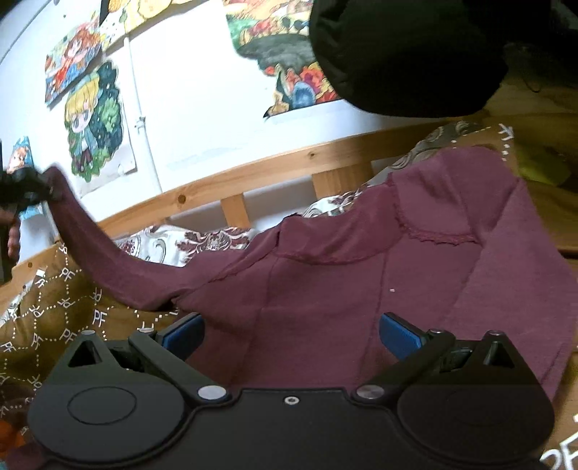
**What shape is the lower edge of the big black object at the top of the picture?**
Its lower edge is rounded.

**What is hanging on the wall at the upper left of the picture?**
Colourful drawings on paper

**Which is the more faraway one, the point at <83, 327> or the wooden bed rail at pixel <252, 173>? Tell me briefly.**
It's the wooden bed rail at pixel <252, 173>.

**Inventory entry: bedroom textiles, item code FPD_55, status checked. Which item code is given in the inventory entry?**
FPD_55

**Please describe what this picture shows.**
A black gripper with blue pads is in front of a maroon garment laid on a bed with a wooden rail, with colourful drawings on the white wall behind.

